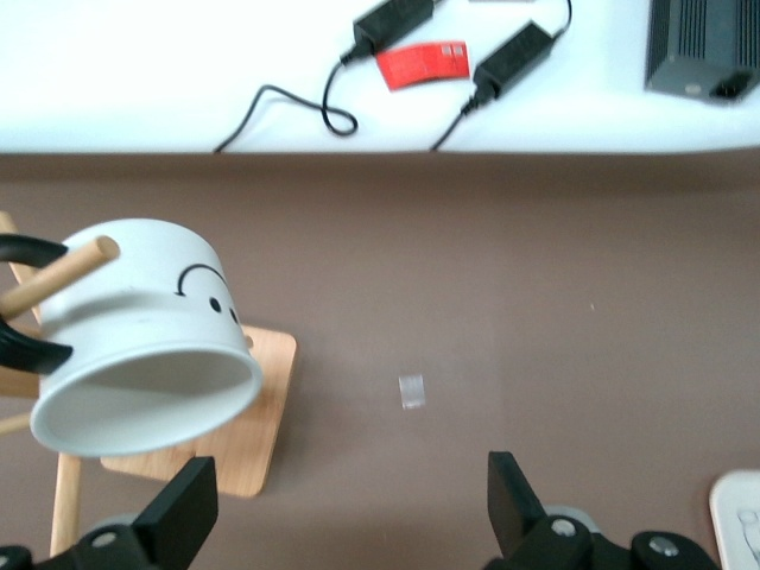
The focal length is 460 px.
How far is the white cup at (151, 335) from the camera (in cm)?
24.6
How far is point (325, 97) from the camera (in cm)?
57.5
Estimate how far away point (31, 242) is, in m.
0.180
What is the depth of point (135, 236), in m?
0.217
